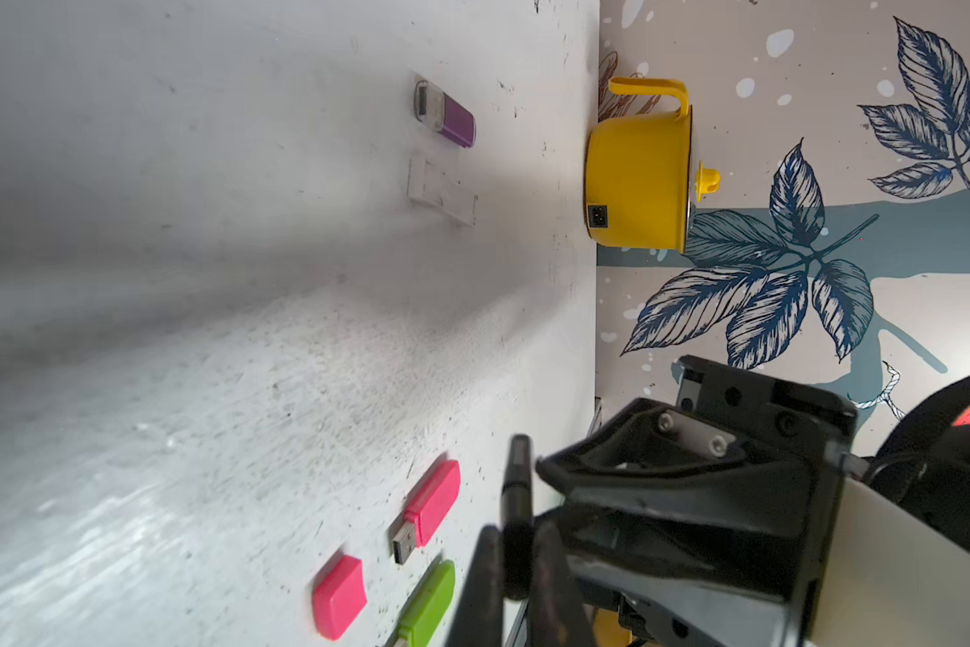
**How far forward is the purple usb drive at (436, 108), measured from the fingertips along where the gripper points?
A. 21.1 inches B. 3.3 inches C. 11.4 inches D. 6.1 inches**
D.

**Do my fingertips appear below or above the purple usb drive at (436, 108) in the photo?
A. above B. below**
B.

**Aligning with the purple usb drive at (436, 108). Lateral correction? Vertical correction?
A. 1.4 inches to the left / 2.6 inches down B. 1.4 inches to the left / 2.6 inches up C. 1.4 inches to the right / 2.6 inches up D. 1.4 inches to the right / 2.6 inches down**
B.

